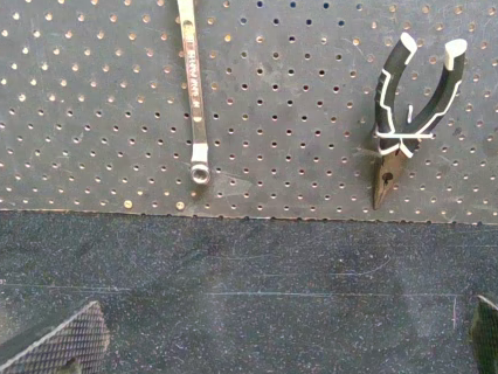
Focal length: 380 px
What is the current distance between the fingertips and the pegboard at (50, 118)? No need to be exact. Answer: roughly 0.33 metres
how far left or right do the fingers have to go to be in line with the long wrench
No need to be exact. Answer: left: 0.09 metres
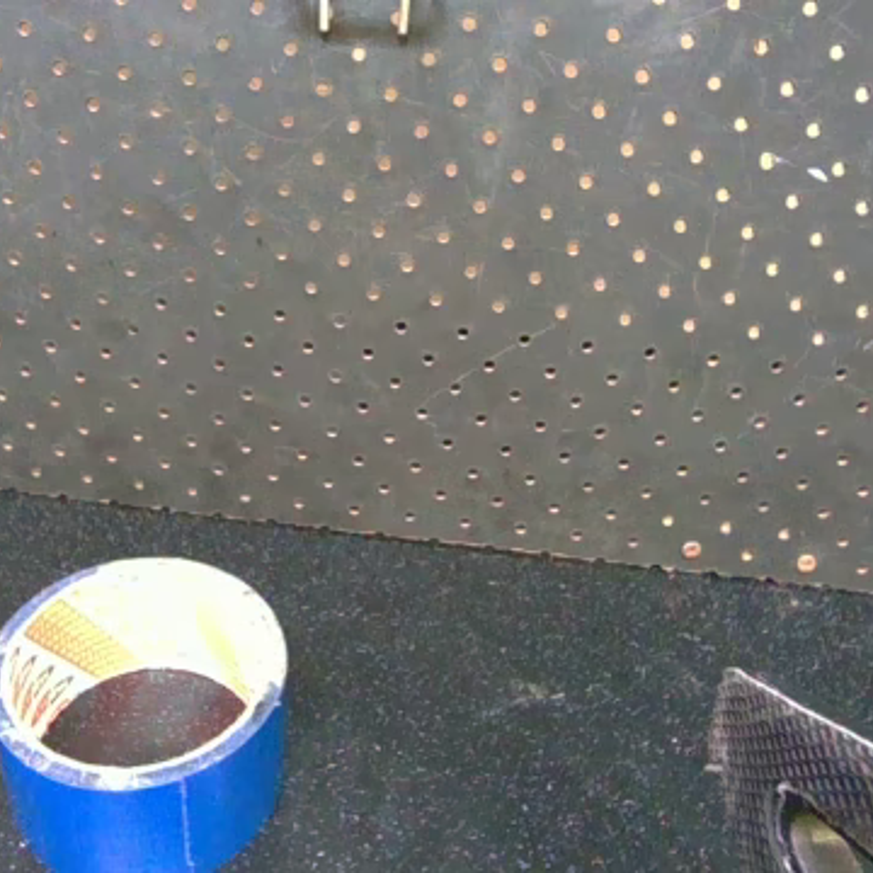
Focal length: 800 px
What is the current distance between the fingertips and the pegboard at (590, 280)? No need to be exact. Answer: roughly 0.26 metres
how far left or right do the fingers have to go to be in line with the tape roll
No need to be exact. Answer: left: 0.08 metres
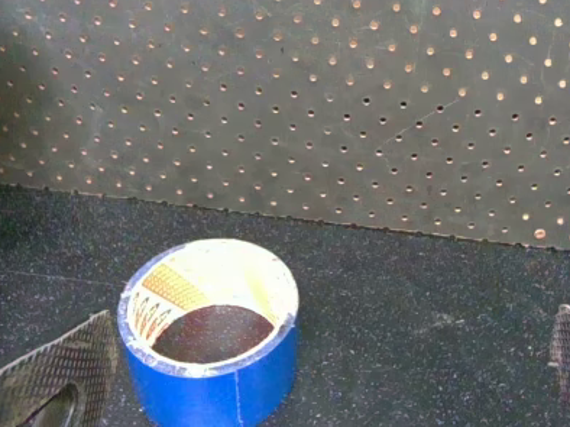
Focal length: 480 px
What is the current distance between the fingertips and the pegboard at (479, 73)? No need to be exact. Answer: roughly 0.26 metres
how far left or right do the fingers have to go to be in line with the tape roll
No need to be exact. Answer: left: 0.08 metres
